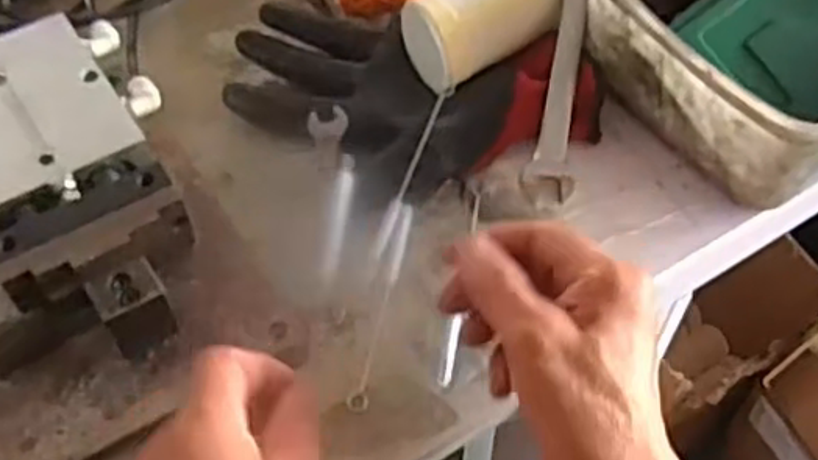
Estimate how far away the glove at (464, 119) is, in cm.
54.3
